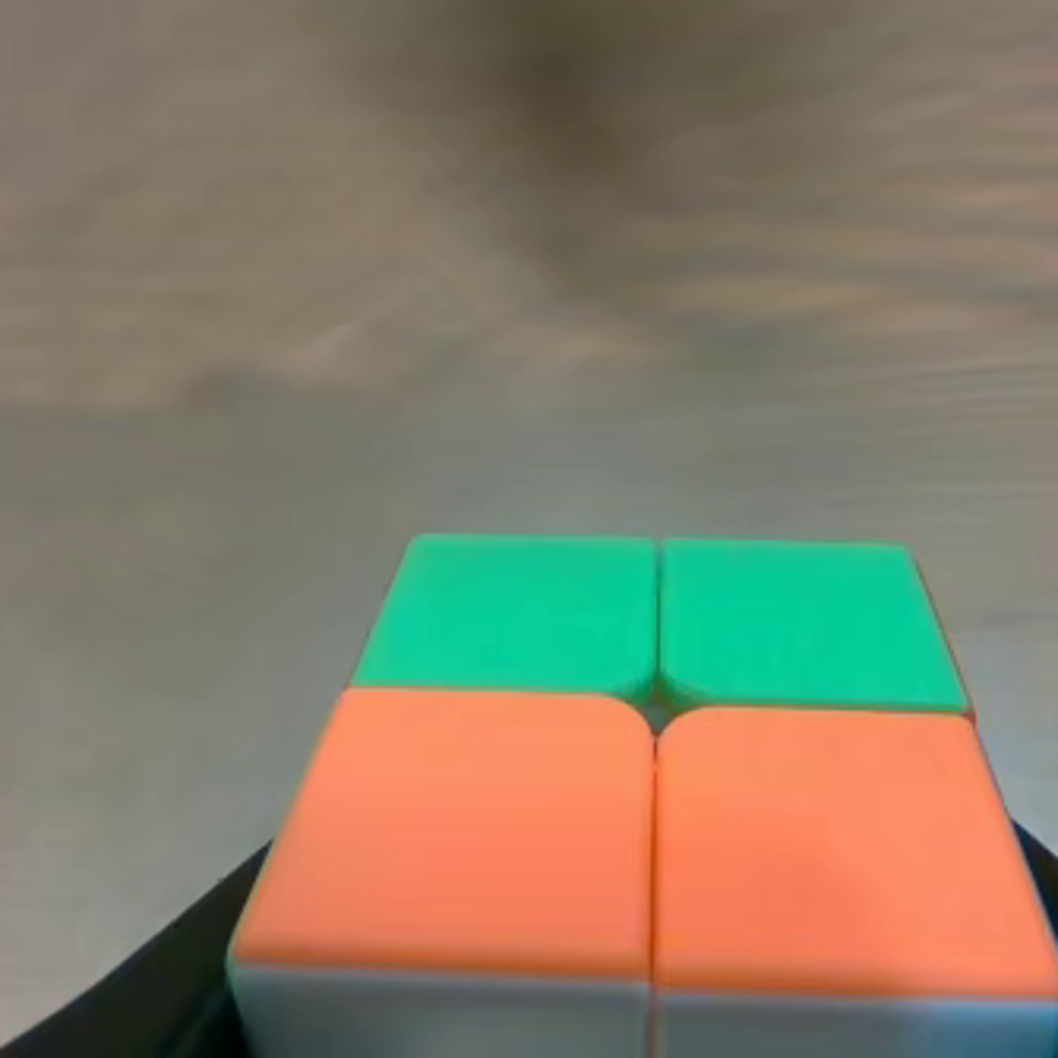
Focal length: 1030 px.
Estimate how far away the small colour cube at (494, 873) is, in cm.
6.7
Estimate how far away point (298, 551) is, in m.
0.28
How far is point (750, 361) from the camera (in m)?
0.27
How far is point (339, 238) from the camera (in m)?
0.27
